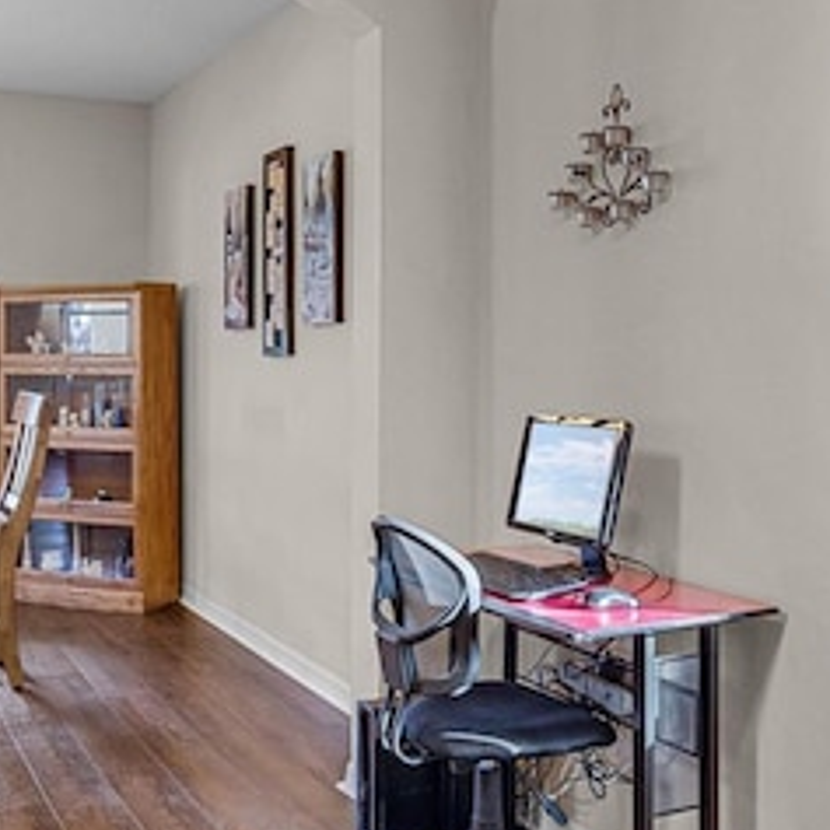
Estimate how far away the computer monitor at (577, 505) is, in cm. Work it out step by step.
Edge pixels: (617, 418), (588, 573)
True span ≈ 35.5 cm
Span in pixels = √((617 − 588)² + (573 − 418)²) = 158 px
Focal length ≈ 1240 px
Distance = focal length × true span ÷ span in pixels = 1240 × 35.5 ÷ 158 = 278.6 cm
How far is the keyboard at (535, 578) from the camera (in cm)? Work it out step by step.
Edge pixels: (469, 559), (589, 578)
True span ≈ 26.1 cm
Span in pixels = √((589 − 469)² + (578 − 559)²) = 121 px
Distance = focal length × true span ÷ span in pixels = 1240 × 26.1 ÷ 121 = 267.5 cm
